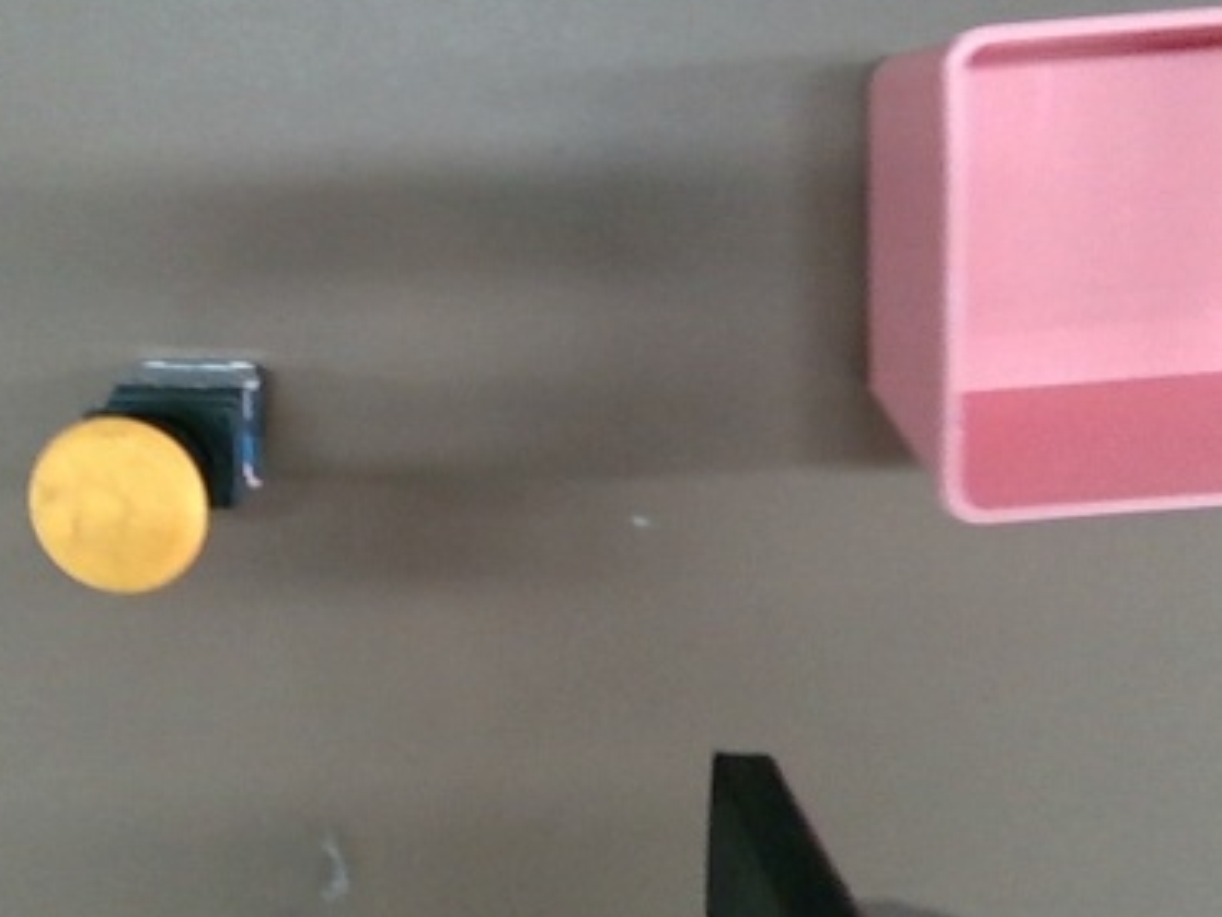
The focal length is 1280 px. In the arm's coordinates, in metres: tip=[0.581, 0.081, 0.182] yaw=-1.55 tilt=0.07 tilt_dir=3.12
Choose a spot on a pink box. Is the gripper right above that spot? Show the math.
Pink box: at (1171, 238)
Going straight down, the gripper lands at: (387, 415)
Error right in the image ≈ 0.211 m
Error up in the image ≈ 0.046 m
Image right, in the arm's axes = (cos(yaw), sin(yaw)) = (cos(-1.55), sin(-1.55)) = (0.021, -1.000)
Image up, in the arm's axes = (-sin(yaw), cos(yaw)) = (1.000, 0.021)
Move = error right × image right + error up × image up = 0.211 × (0.021, -1.000) + 0.046 × (1.000, 0.021) = (0.050, -0.210) m
New position = tip + move = (0.581, 0.081) + (0.050, -0.210) = (0.631, -0.129) m
Length of the move = √(0.050² + (-0.210)²) = 0.216 m
Lined up (within 0.02 m)? 0.216 ≥ 0.02, so no
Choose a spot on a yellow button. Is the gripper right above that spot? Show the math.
Yellow button: at (119, 514)
Going straight down, the gripper lands at: (387, 415)
Error right in the image ≈ -0.055 m
Error up in the image ≈ 0.000 m
Image right, in the arm's axes = (cos(yaw), sin(yaw)) = (cos(-1.55), sin(-1.55)) = (0.021, -1.000)
Image up, in the arm's axes = (-sin(yaw), cos(yaw)) = (1.000, 0.021)
Move = error right × image right + error up × image up = -0.055 × (0.021, -1.000) + 0.000 × (1.000, 0.021) = (-0.001, 0.055) m
New position = tip + move = (0.581, 0.081) + (-0.001, 0.055) = (0.580, 0.136) m
Length of the move = √((-0.001)² + 0.055²) = 0.055 m
Lined up (within 0.02 m)? 0.055 ≥ 0.02, so no
